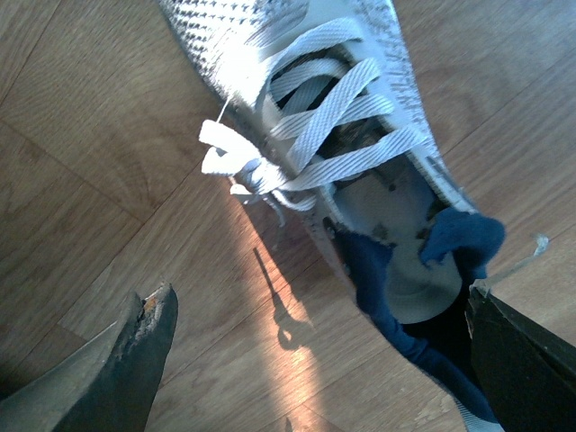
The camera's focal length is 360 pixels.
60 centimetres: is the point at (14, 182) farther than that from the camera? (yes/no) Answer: no
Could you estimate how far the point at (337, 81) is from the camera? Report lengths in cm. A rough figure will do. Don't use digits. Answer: thirteen centimetres
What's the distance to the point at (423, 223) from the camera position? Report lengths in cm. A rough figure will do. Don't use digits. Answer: twelve centimetres
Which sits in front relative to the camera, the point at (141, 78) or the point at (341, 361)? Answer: the point at (141, 78)
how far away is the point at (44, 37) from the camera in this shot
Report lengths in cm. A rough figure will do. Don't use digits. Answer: nineteen centimetres
